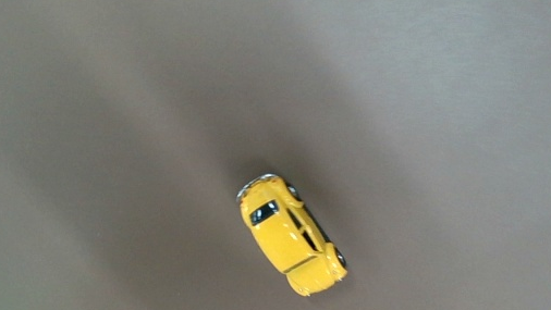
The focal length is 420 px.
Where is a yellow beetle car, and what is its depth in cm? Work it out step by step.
Pixel: (289, 235)
Opposite edges: (252, 181), (326, 287)
Apparent size = sqrt((326 - 252)^2 + (287 - 181)^2) = 129 px
Physical size: about 10.4 cm
Depth = focal length * physical size / apparent size = 420 * 10.4 / 129 = 33.9 cm
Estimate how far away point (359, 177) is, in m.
0.328
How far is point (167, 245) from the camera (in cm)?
38.6
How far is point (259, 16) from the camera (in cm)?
30.3
